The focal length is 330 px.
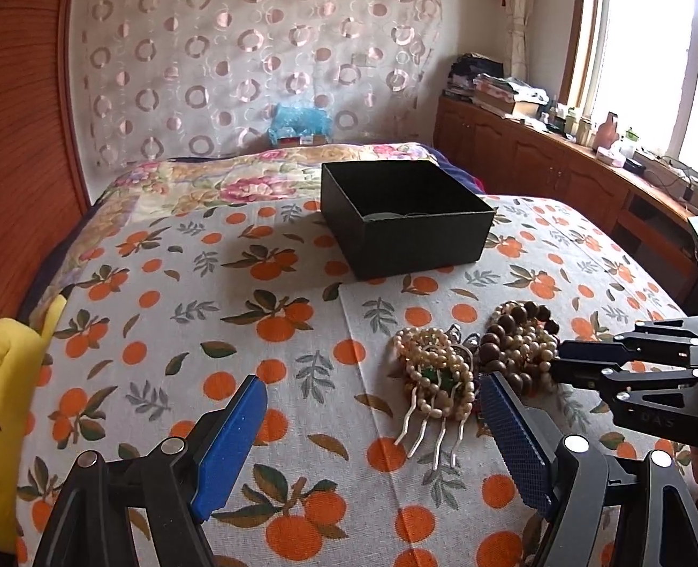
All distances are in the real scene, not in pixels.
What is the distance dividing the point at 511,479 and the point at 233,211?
1.160 feet

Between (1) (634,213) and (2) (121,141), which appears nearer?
(1) (634,213)

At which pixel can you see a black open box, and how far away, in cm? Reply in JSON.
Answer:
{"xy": [408, 227], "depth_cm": 24.7}

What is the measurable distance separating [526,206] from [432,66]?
1.989m

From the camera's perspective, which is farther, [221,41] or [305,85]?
[305,85]

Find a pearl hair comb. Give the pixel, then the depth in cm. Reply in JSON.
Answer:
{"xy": [437, 388], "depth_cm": 18.0}

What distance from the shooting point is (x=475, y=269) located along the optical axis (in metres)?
0.293

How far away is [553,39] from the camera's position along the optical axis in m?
1.327

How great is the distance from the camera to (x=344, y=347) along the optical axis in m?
0.216

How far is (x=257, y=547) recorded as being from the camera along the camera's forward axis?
11.5 cm

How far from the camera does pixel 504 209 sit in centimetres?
40.6

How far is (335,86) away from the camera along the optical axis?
5.979ft

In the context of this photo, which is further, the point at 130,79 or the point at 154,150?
the point at 154,150

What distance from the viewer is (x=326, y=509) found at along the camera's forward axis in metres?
0.134

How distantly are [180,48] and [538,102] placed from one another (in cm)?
209.1

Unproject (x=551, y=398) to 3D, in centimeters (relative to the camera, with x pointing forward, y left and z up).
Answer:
(18.5, -13.8, -7.9)

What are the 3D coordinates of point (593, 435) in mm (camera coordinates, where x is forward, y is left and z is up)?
(159, -163, -103)

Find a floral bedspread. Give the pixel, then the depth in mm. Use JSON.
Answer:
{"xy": [226, 179], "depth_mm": 1139}

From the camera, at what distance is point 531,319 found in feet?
0.704

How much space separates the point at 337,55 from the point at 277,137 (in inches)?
25.49
